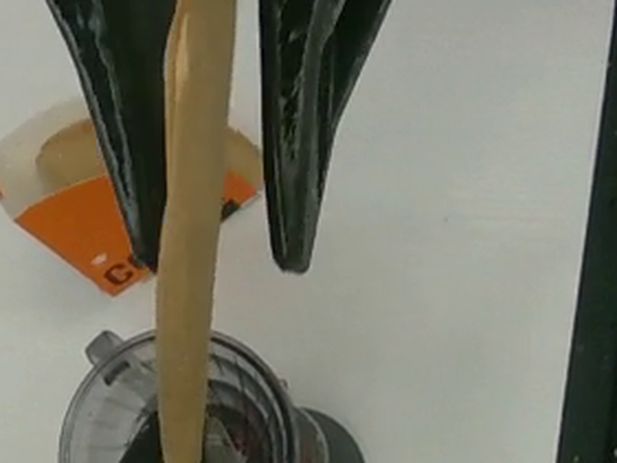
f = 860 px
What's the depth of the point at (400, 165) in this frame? approx. 58.4 centimeters
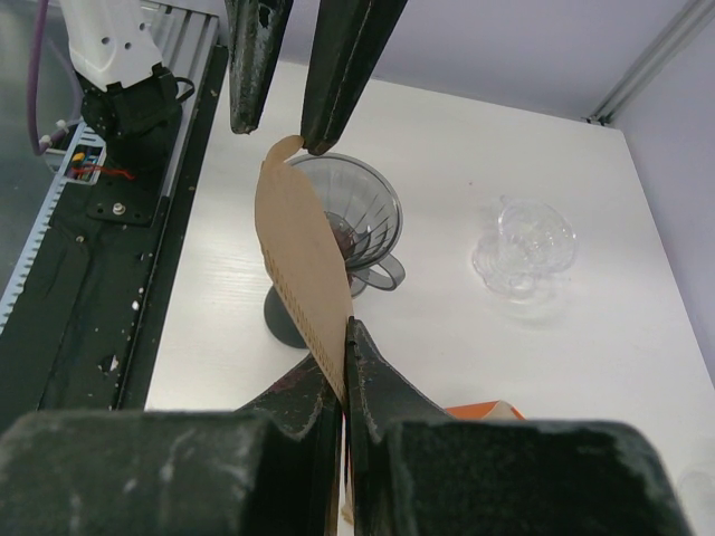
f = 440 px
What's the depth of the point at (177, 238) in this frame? approx. 51.7 centimeters
